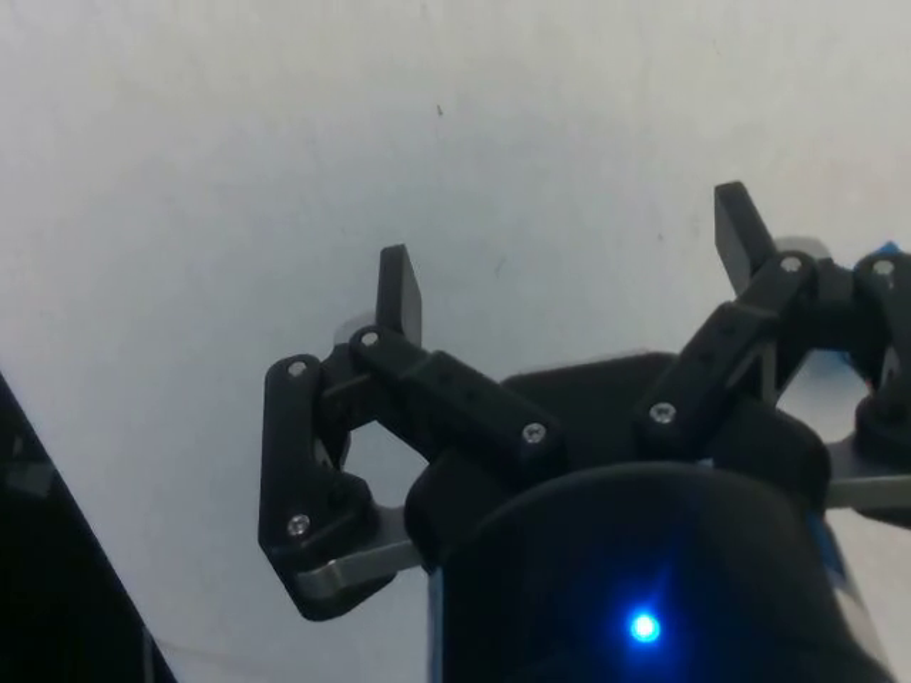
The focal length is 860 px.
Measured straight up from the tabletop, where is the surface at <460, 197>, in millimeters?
It's 0 millimeters up.
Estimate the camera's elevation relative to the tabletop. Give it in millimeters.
The camera is at 408 millimeters.
